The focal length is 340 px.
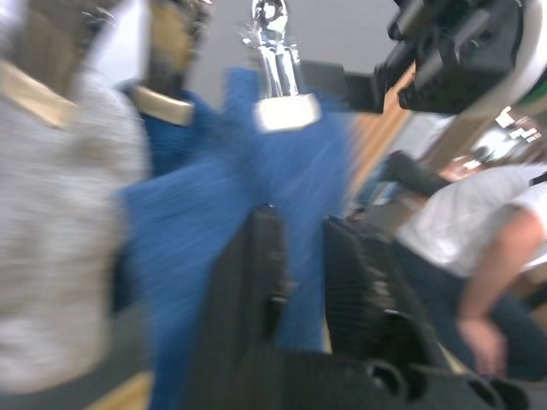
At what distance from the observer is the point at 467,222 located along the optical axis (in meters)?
0.911

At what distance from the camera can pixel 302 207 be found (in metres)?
0.108

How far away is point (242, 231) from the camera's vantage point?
0.266 feet

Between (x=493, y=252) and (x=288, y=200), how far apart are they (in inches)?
36.90

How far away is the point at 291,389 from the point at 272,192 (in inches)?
2.56

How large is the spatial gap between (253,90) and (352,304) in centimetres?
8.2

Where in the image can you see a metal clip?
[286, 112]

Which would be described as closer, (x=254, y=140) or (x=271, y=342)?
(x=271, y=342)

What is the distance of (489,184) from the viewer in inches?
35.69

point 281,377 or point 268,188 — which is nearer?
point 281,377

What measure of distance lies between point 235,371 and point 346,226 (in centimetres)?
4.8

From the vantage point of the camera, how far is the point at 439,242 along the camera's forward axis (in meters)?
0.929

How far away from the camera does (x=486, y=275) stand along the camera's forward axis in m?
0.849

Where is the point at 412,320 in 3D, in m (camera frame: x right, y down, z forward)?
(0.027, 0.023, 0.066)

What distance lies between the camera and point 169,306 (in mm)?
91

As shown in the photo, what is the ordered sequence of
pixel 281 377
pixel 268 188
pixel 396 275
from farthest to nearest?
pixel 268 188
pixel 396 275
pixel 281 377

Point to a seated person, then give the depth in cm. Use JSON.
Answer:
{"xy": [479, 257], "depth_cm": 89.0}

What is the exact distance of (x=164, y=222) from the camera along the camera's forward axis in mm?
102

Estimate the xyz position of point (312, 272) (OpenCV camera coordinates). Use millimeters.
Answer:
(12, 21, 103)
